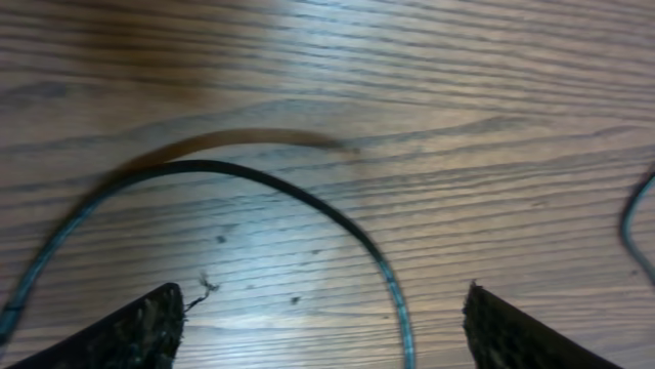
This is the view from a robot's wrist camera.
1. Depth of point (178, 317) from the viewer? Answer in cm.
9.2 cm
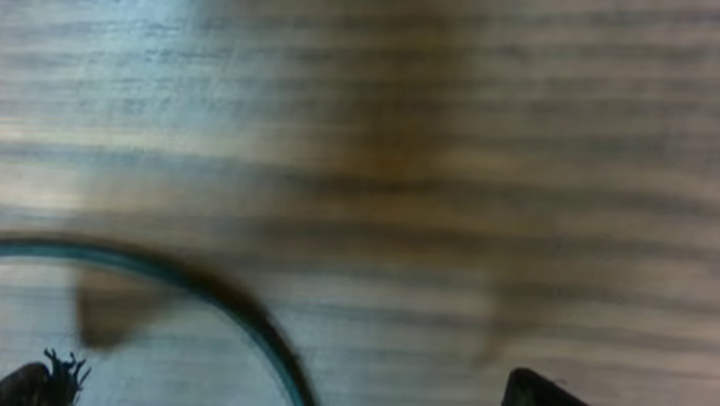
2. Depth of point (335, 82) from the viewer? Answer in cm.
9.0 cm
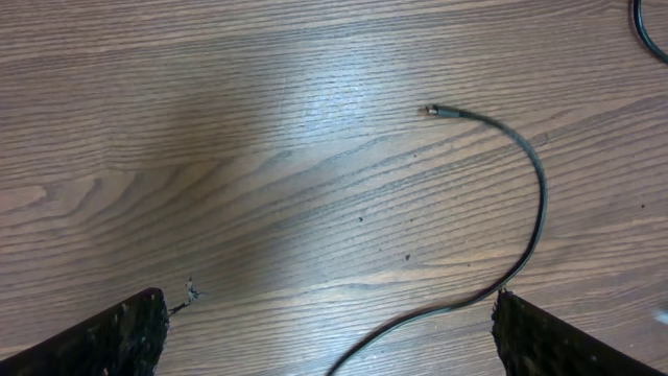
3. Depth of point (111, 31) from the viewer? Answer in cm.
24.4 cm
